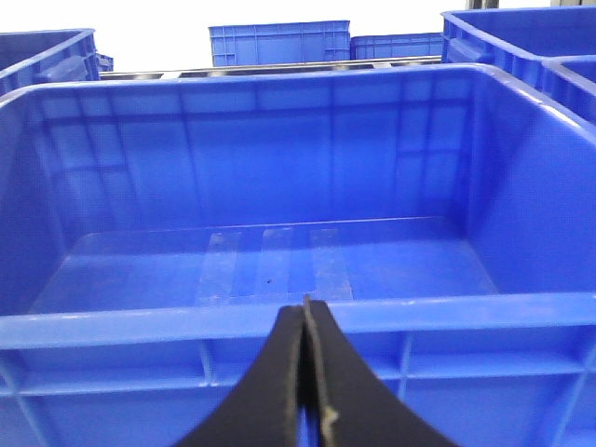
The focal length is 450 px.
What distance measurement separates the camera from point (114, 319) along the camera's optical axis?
0.547ft

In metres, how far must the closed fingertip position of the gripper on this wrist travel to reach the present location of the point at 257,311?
0.05

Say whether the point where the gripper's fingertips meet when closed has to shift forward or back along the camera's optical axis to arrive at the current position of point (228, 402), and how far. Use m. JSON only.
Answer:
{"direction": "back", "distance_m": 0.044}

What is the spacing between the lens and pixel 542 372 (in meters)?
0.18

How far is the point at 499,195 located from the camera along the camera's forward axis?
1.204ft

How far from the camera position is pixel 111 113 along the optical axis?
0.41 meters

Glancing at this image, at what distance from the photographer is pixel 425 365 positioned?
7.11 inches

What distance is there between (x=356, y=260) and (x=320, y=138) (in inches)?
4.58

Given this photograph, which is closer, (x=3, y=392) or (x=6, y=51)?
(x=3, y=392)

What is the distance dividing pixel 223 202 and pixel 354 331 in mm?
314

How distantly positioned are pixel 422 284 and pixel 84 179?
32.6cm

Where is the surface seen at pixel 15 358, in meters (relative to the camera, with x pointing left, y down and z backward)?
(0.108, 0.055, -0.173)

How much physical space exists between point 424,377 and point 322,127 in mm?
275

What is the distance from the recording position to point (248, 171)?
0.43 meters

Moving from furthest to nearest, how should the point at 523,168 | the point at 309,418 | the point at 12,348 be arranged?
the point at 523,168 > the point at 12,348 > the point at 309,418

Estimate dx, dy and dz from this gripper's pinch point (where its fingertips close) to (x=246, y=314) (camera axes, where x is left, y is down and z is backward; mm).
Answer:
(21, 5, -49)

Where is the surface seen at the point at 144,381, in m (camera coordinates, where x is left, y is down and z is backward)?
(0.061, 0.065, -0.179)

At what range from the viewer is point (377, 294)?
37.5 cm

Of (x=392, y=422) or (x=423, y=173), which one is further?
(x=423, y=173)

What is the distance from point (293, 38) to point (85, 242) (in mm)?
667

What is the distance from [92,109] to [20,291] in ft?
0.53

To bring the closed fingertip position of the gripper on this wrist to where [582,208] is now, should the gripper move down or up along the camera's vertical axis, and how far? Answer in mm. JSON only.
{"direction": "up", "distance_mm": 35}

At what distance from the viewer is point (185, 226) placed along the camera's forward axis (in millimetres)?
462

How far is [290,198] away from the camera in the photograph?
17.68 inches

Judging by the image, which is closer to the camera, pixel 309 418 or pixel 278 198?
pixel 309 418

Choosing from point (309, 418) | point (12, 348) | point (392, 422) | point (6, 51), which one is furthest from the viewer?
point (6, 51)

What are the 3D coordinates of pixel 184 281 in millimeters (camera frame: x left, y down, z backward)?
(102, 59, -399)
